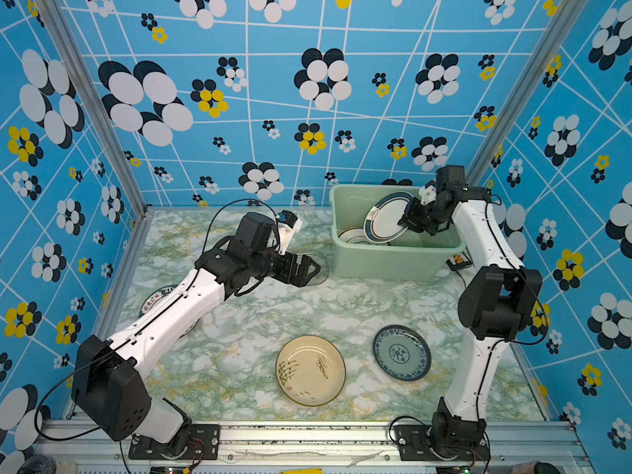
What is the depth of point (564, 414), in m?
0.79
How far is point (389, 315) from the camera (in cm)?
95.8
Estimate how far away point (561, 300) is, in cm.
80.0
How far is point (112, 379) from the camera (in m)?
0.41
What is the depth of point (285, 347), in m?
0.87
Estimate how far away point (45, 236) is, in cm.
77.6
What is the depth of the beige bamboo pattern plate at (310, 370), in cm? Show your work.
Endpoints: (294, 402), (327, 337)
Actual span ≈ 17.8 cm
Apparent span = sqrt((327 - 294)^2 + (402 - 337)^2) = 73 px
Focal length ≈ 330 px
Depth = focal length * actual span / apparent span = 330 * 17.8 / 73 = 80.5 cm
